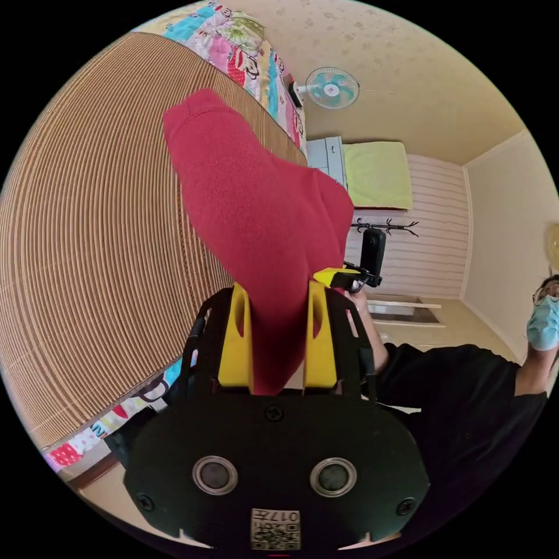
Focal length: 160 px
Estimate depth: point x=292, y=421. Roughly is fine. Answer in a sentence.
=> Point x=292, y=421 appears at a camera distance of 4 centimeters.
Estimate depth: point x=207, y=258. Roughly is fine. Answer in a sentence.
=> Point x=207, y=258 appears at a camera distance of 32 centimeters.
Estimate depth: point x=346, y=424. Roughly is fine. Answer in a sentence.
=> Point x=346, y=424 appears at a camera distance of 4 centimeters.
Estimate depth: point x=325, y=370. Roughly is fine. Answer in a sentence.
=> Point x=325, y=370 appears at a camera distance of 7 centimeters.
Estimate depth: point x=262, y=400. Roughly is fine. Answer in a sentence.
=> Point x=262, y=400 appears at a camera distance of 5 centimeters.
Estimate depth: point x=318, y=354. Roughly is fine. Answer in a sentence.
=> Point x=318, y=354 appears at a camera distance of 7 centimeters.
